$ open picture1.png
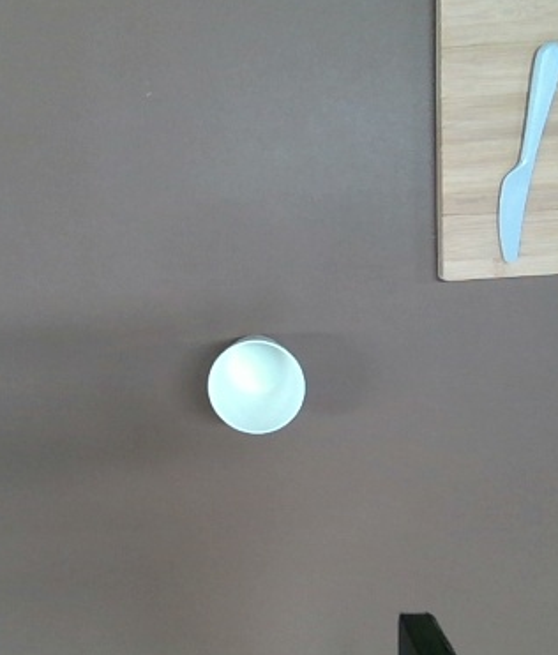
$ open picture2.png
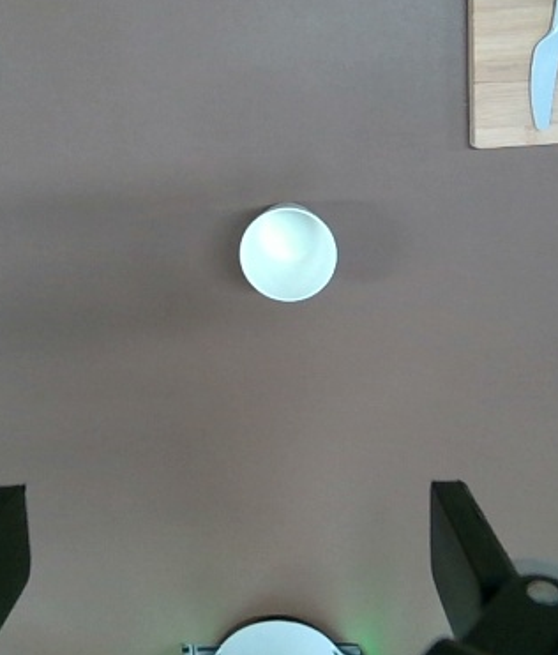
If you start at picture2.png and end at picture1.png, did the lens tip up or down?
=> up
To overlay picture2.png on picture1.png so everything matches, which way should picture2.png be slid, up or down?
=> down
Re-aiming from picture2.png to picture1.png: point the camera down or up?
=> up
